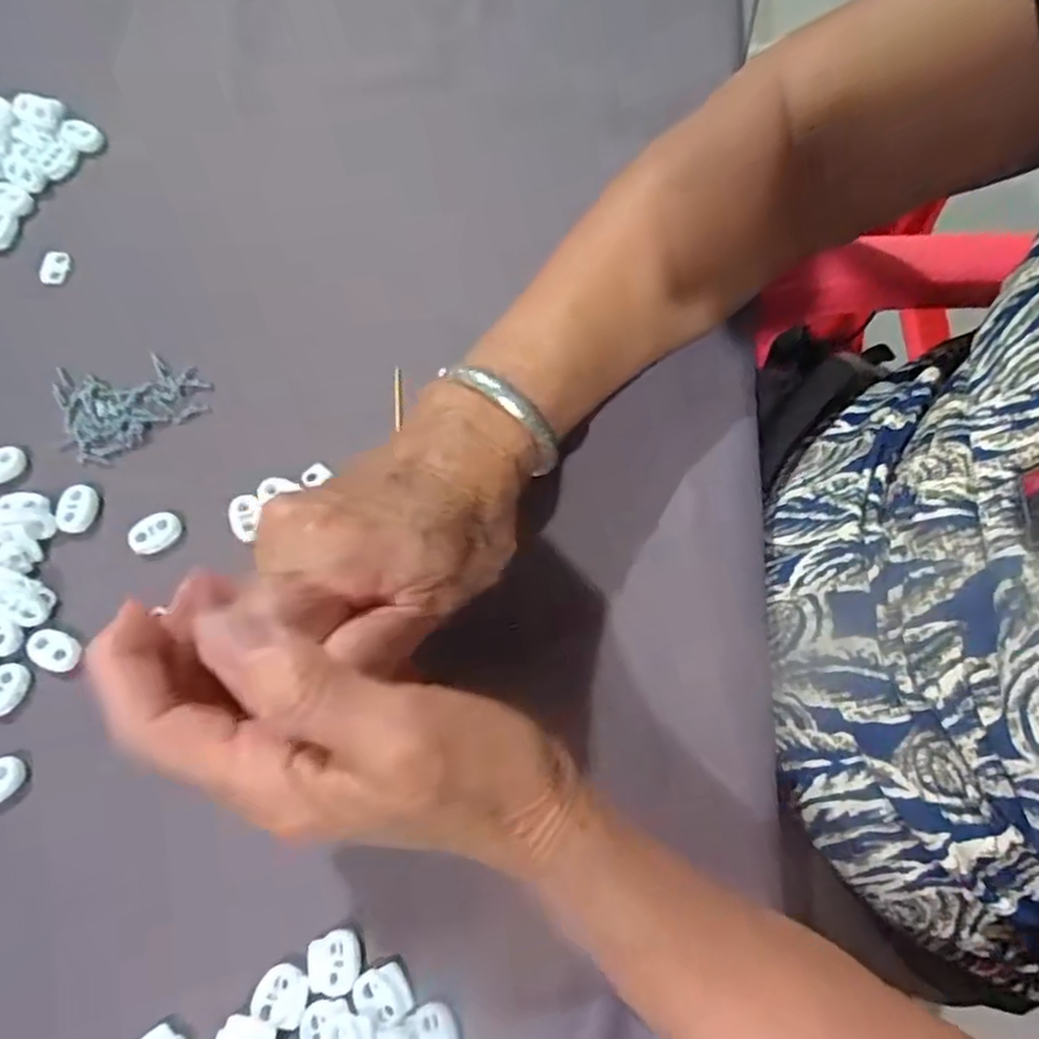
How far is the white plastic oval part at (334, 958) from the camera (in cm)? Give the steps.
Edges: (335, 929), (335, 998)
True size: about 2.6 cm
Size in the image = 998 - 929 = 69 px
Focal length: about 690 px
Distance = focal length * true size / size in the image = 690 * 2.6 / 69 = 26.0 cm
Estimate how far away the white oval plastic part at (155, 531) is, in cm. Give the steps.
Edges: (127, 534), (183, 534)
True size: about 2.5 cm
Size in the image = 183 - 127 = 56 px
Distance = focal length * true size / size in the image = 690 * 2.5 / 56 = 30.8 cm
